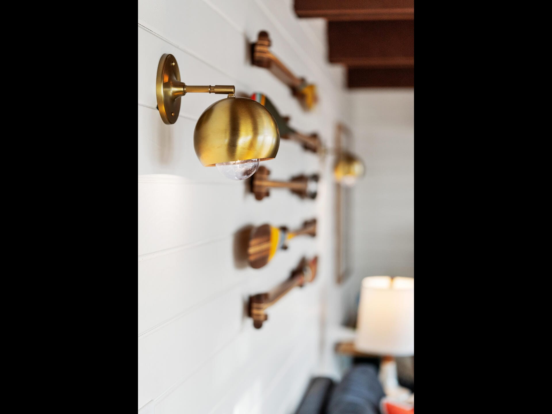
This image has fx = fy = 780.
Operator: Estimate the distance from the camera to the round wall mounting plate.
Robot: About 145 cm
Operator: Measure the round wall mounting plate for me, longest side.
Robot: About 13 cm
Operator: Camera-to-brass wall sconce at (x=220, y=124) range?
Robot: About 140 cm
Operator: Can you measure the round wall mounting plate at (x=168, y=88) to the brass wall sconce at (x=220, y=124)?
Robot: About 14 cm
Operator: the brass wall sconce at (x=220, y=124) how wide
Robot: About 13 cm
